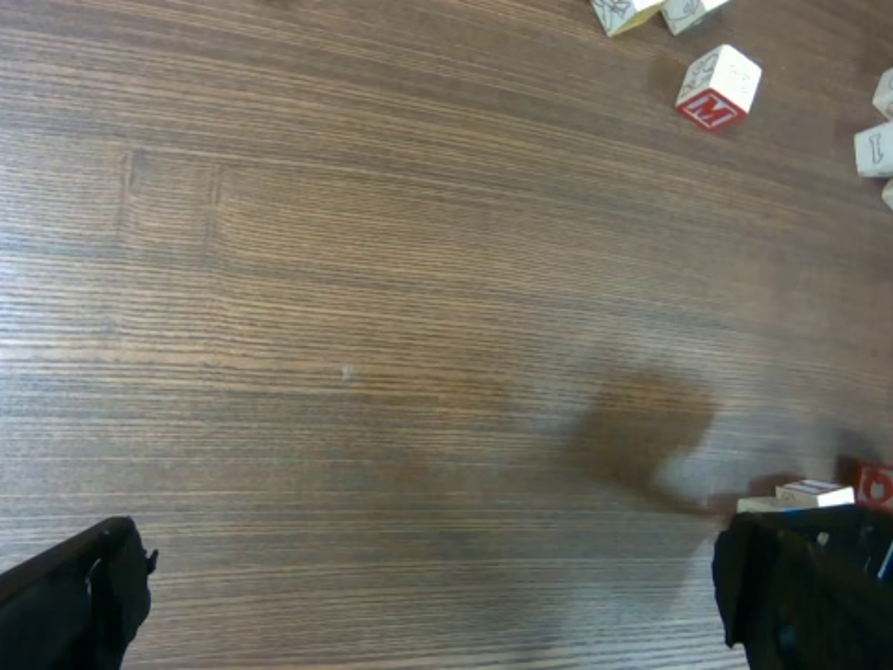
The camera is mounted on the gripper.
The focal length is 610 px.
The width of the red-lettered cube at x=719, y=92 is 3.9 centimeters.
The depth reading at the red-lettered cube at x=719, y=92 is 33.8 centimeters.
